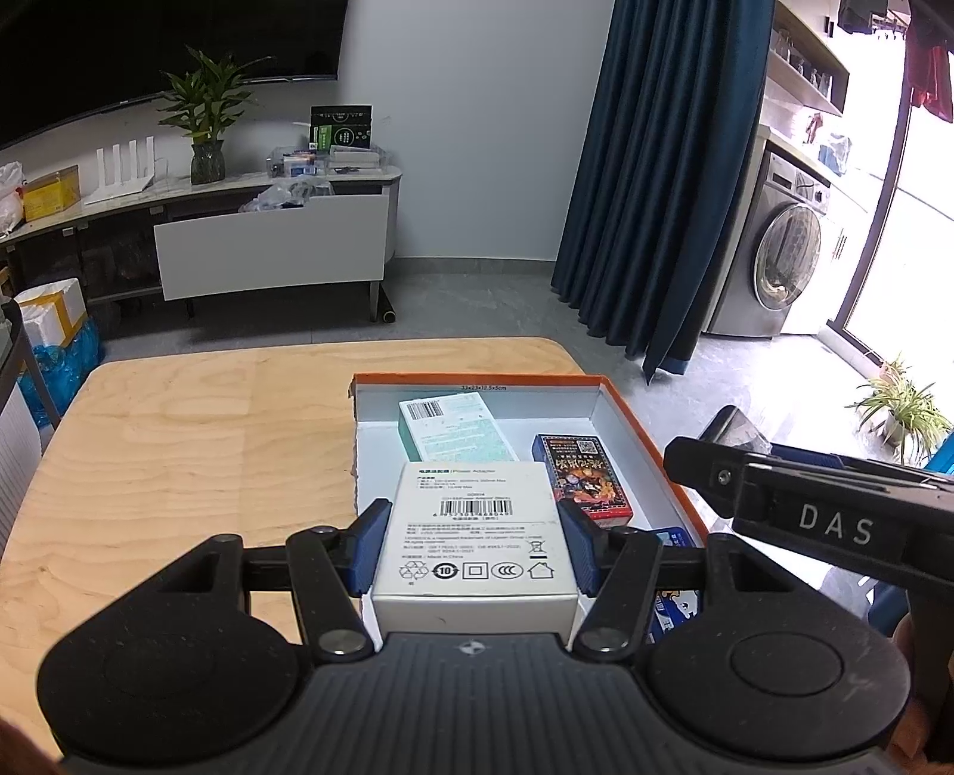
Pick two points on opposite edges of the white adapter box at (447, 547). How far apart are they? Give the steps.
Actual size ≈ 4.8 cm
Opposite edges: (381, 547), (567, 549)
Size in the image = √((567 − 381)² + (549 − 547)²) = 186 px
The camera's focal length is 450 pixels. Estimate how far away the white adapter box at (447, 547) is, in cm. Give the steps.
Depth = focal length × actual size / size in the image = 450 × 4.8 / 186 = 11.6 cm
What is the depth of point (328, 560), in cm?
8.7
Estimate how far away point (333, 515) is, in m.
0.293
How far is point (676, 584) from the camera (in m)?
0.089
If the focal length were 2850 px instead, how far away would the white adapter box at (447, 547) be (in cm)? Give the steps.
Depth = focal length × actual size / size in the image = 2850 × 4.8 / 186 = 73.5 cm
